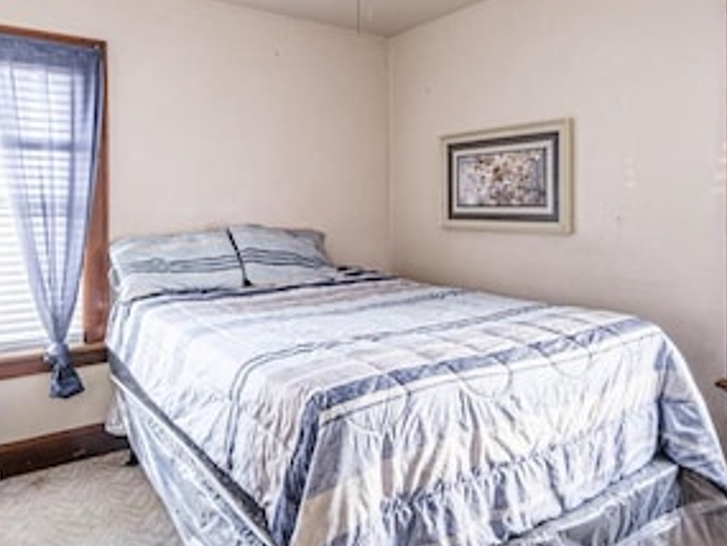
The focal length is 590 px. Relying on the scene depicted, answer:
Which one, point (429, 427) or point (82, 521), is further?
point (82, 521)

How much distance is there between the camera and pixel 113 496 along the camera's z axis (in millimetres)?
2834

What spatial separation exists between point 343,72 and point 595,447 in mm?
2966

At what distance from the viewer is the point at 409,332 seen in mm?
2222

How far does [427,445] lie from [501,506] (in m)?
0.34

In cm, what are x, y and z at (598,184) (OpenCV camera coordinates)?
(119, -47, 306)

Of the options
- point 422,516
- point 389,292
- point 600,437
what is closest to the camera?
point 422,516

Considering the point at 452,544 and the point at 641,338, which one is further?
the point at 641,338

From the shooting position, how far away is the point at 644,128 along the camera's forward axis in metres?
2.84

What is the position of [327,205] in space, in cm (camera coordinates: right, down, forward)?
(-26, -50, 409)

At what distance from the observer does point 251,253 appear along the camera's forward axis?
3.42 m

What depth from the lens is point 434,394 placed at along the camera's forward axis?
171 centimetres

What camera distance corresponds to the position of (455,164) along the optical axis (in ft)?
12.6

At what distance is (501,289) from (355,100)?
1682mm

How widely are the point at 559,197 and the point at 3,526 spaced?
3053 mm

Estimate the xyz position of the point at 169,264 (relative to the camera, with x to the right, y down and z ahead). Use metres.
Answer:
(-1.05, -0.07, 3.14)

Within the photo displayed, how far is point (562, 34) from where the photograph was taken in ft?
10.2

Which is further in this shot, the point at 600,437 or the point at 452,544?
the point at 600,437

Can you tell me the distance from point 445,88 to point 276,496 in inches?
119

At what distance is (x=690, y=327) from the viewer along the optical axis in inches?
109

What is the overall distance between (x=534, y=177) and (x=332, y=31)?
1.75 metres

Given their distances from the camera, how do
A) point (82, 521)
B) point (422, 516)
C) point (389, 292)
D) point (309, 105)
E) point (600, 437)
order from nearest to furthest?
1. point (422, 516)
2. point (600, 437)
3. point (82, 521)
4. point (389, 292)
5. point (309, 105)

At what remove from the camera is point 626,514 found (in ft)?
6.92
